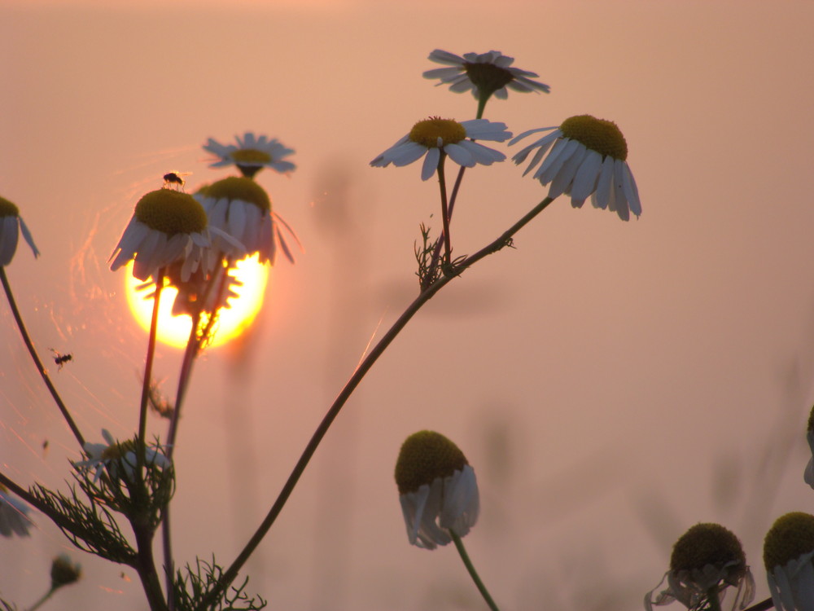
[INFO] Euclidean the daisy flower at column 447, row 144–the yellow flower center at column 706, row 548: 11.3 cm
[INFO] object length the daisy flower at column 447, row 144: 3.4 cm
